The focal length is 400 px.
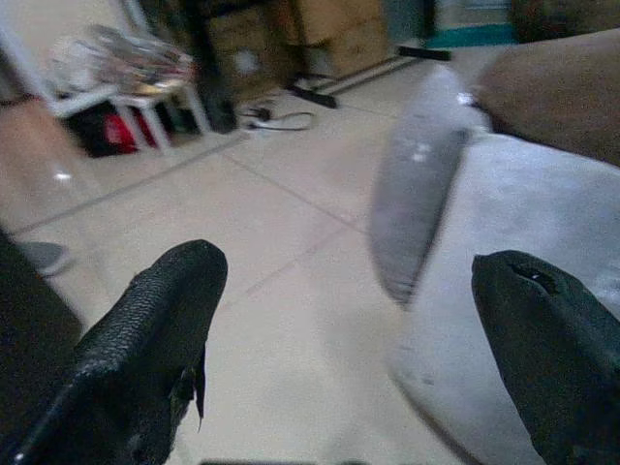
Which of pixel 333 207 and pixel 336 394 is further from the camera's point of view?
pixel 333 207

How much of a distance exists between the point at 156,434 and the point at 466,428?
0.531 metres

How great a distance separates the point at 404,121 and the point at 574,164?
0.311m

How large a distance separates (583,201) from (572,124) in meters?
0.130

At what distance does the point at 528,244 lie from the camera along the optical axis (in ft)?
1.329

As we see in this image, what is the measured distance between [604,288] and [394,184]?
1.150 feet

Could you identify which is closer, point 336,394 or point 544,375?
point 544,375

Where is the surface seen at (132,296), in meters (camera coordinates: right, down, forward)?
(-0.031, 0.011, 0.067)

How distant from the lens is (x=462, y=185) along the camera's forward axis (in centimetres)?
49.3

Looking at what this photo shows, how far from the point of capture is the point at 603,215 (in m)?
0.364

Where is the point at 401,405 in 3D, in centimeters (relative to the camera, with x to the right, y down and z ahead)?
(13.8, 27.3, 62.3)

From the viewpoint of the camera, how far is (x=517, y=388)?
83mm

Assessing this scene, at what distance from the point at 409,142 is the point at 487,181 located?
195 mm

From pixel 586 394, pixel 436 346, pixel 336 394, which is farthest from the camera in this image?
pixel 336 394

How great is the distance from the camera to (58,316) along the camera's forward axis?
0.838 m

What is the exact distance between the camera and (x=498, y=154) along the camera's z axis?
46.5 cm

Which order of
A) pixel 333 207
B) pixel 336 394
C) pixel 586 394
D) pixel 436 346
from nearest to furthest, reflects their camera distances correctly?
pixel 586 394
pixel 436 346
pixel 336 394
pixel 333 207

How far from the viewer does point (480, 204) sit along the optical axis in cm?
45.8

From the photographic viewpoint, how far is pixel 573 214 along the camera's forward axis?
381 mm

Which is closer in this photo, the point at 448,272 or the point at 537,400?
the point at 537,400

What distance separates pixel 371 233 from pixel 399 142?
0.194 m

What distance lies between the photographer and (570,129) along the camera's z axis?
45.6 cm

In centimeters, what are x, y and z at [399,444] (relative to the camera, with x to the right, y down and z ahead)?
(12.5, 31.0, 57.8)
